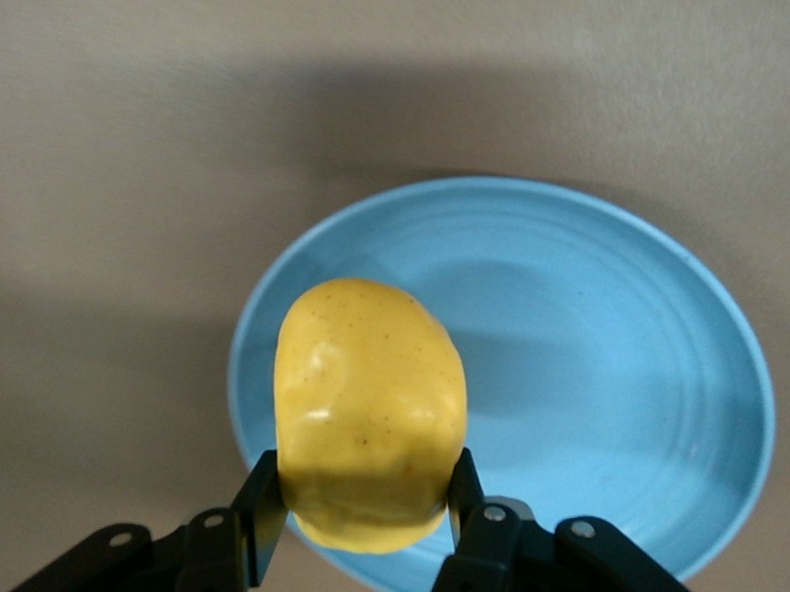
Prompt: When you look at this picture and think about how far things are from the camera, which would you say is nearer, the potato or the blue plate? Format: JSON
Response: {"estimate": "potato"}

Prompt: Let me check the distance from the potato @ (370, 413) to the blue plate @ (594, 396). In millimetres, please. Format: JSON
Response: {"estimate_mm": 96}

Prompt: Any idea how wide the potato is? In millimetres, please. Format: JSON
Response: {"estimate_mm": 57}

